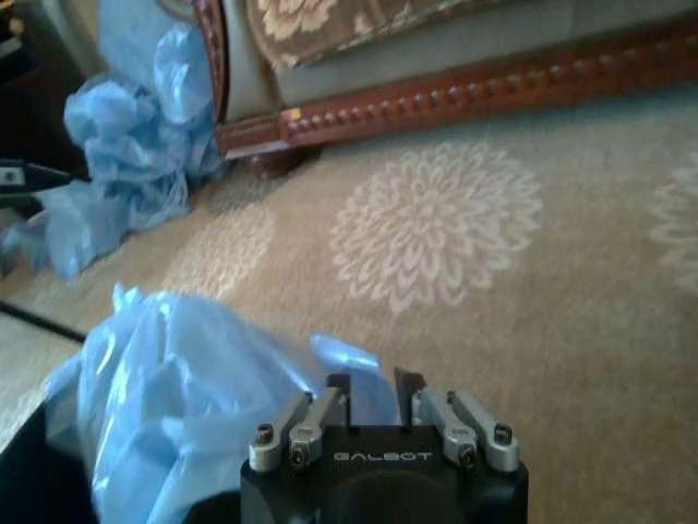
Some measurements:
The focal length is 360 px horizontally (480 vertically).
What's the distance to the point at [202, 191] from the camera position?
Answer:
126.6 cm from the camera.
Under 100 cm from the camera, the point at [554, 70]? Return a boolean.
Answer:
true
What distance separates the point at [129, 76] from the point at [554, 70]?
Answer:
Looks like 140.3 cm.
